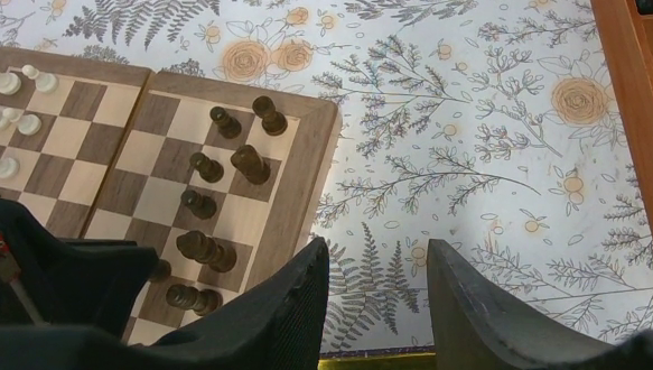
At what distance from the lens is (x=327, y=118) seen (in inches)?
13.52

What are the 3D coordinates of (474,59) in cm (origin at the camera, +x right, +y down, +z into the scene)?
(11.4, -9.6, 36.4)

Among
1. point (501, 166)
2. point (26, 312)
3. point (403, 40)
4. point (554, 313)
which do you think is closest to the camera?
point (26, 312)

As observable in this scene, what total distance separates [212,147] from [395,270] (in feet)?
0.507

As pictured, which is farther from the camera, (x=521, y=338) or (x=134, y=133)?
(x=134, y=133)

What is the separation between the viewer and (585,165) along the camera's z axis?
0.319 m

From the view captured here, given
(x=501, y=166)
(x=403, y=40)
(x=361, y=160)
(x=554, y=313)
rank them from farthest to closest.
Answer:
(x=403, y=40), (x=361, y=160), (x=501, y=166), (x=554, y=313)

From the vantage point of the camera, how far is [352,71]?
38.1cm

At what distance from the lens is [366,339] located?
0.312 m

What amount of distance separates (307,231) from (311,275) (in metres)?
0.222

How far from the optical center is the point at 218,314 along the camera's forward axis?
0.298 ft

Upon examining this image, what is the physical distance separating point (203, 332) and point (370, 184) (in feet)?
0.896

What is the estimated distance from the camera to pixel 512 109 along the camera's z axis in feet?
1.128

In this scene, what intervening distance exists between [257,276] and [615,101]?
0.919 feet

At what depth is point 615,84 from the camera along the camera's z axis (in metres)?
0.329

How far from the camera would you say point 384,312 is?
0.315m

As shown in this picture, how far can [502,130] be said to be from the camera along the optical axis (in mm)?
340

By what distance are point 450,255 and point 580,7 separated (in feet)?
1.084

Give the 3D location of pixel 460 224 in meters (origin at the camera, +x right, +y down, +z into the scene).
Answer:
(0.092, 0.027, 0.324)

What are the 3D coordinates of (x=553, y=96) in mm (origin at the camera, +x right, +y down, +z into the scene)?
(167, -65, 340)

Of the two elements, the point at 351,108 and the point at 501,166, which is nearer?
the point at 501,166

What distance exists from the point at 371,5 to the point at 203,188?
0.202 meters

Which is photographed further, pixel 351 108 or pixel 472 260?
pixel 351 108
